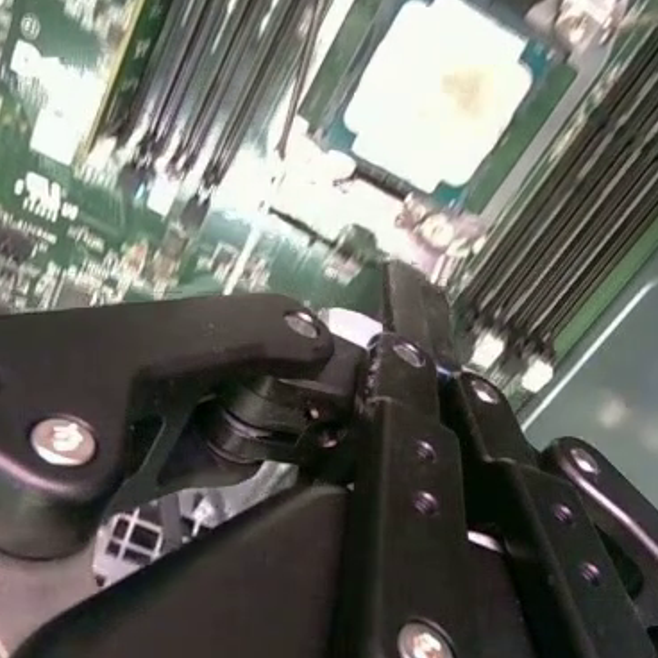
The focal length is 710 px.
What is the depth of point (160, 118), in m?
0.21
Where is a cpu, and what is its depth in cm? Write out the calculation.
Pixel: (440, 92)
Endpoints: (393, 173), (483, 14)
Apparent size = √((483 − 393)² + (173 − 14)²) = 183 px
Real size ≈ 5.0 cm
Distance from the camera = focal length × real size ÷ apparent size = 710 × 5.0 ÷ 183 = 19.4 cm
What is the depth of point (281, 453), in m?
0.12
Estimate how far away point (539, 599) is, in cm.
8.5
